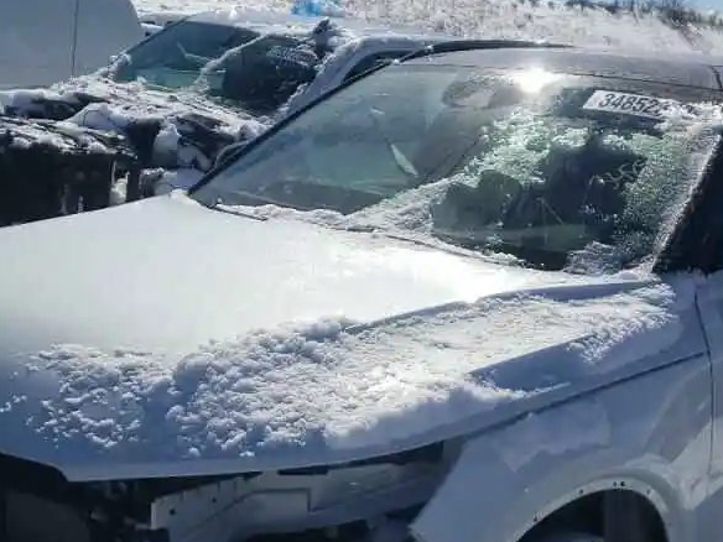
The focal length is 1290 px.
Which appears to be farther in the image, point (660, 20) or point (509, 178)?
point (660, 20)

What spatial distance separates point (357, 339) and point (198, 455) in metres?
0.50

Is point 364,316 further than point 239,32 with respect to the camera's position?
No

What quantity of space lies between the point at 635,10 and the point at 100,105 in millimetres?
45789

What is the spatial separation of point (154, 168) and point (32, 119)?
34.1 inches

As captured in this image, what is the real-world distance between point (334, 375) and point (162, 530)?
44 centimetres

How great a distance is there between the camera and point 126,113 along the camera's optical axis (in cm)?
879

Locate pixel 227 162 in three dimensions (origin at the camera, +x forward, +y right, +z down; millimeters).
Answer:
(4346, -440, -353)

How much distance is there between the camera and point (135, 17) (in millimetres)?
11361

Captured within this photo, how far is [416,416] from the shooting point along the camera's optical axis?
7.89ft

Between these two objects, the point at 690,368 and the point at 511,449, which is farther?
the point at 690,368

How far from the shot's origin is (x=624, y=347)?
2878 mm

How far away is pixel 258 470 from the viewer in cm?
231

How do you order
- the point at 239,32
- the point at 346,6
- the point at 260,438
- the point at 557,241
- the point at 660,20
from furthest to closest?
the point at 660,20
the point at 346,6
the point at 239,32
the point at 557,241
the point at 260,438

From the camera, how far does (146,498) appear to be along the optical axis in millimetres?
2351

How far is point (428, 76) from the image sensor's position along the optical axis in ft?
14.0

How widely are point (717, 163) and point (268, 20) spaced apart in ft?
25.0

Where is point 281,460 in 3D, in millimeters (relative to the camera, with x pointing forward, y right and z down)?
(2301, -143, 340)

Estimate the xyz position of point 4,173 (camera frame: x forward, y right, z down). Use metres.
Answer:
(7.93, -2.12, -0.57)

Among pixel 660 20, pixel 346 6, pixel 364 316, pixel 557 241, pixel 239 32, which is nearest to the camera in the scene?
pixel 364 316

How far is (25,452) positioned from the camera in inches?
92.7

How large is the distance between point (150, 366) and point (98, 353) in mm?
126

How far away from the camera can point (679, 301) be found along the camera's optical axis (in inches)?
123
